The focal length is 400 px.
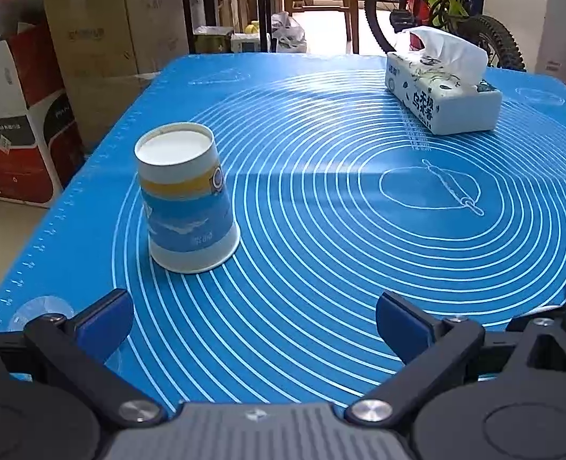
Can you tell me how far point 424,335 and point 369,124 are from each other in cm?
34.0

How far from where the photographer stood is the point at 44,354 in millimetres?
72

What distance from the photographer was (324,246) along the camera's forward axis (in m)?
0.283

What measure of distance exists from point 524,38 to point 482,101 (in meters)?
1.255

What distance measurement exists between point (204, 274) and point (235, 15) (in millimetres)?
1407

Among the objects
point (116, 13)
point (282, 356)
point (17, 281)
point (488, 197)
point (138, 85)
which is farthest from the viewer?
point (138, 85)

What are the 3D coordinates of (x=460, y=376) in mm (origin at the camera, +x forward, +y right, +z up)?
(81, 41, -34)

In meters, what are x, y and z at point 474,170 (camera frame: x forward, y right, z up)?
(0.345, 0.183, 0.053)

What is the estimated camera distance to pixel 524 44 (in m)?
1.213

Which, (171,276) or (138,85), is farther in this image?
(138,85)

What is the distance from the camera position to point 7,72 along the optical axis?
28.10 inches

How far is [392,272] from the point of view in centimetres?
26.3

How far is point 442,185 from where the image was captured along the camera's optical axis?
1.083ft

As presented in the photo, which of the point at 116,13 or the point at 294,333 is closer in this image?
the point at 294,333

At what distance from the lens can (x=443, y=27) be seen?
3.158ft

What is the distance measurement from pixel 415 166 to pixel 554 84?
41.2 centimetres

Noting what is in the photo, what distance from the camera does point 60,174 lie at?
0.942 meters

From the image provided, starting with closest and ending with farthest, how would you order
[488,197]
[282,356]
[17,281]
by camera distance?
[282,356] < [17,281] < [488,197]

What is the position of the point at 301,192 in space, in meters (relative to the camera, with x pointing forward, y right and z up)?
(0.326, 0.016, 0.030)

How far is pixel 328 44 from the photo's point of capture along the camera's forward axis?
1.817 metres

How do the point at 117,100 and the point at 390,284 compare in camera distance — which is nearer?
the point at 390,284

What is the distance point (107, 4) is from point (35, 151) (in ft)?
1.423

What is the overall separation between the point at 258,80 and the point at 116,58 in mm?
436
